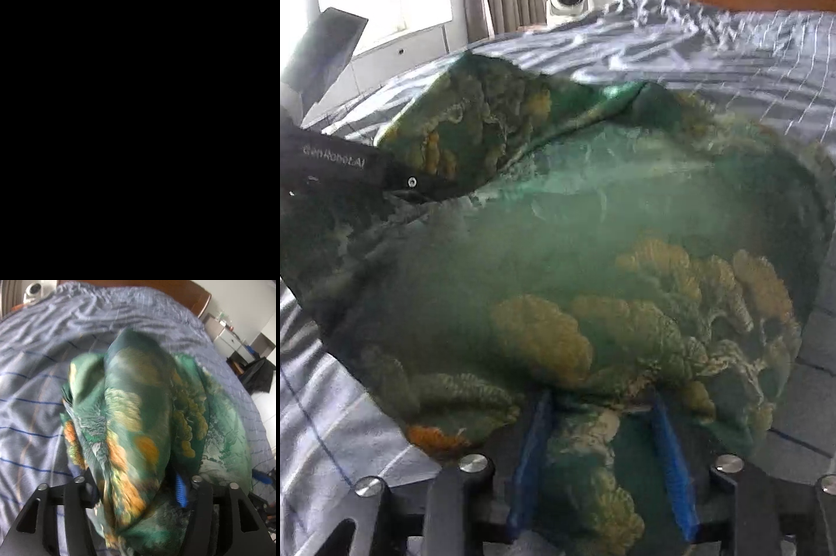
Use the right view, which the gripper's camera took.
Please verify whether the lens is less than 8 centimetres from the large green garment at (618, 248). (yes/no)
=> No
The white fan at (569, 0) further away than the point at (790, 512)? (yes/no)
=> Yes
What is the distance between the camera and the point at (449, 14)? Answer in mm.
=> 1687 millimetres
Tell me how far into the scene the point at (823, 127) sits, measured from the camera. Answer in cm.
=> 38.3 centimetres
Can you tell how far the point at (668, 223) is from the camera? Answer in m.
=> 0.134 metres
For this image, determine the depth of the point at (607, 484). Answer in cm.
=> 9.2 centimetres
